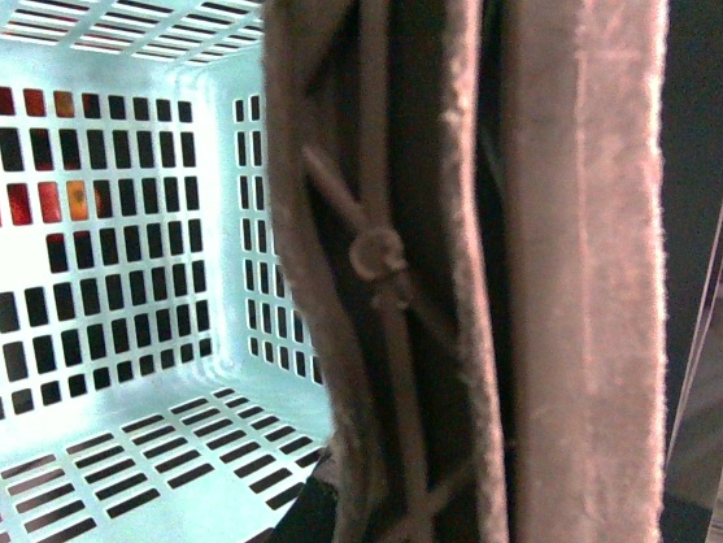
How much larger is the depth of the spot at pixel (209, 205) than that of the spot at pixel (149, 447)? Report lengths in centimeters. ~5.6 centimetres
How far does the camera sit from the basket floor @ (90, 460)? Report lengths in centimeters. ~28.4 centimetres
What distance separates the spot at pixel (91, 231) from the camera? Report lengths in centimeters. ~30.3 centimetres
How far does the camera sit from the spot at pixel (209, 282)? Report lengths in centimeters. ~36.2 centimetres
The spot at pixel (117, 218) — depth? Report lengths in centimeters. ~31.2 centimetres
Please estimate how far the spot at pixel (209, 205) lies from the basket floor @ (90, 460). Report lengths in centimeters. ~16.9 centimetres
How much distance separates the camera from the spot at pixel (161, 400)? Report lengths in centimeters. ~34.2 centimetres
Depth of the spot at pixel (85, 326) from the viewer? Report lengths in centimeters. ~31.0 centimetres
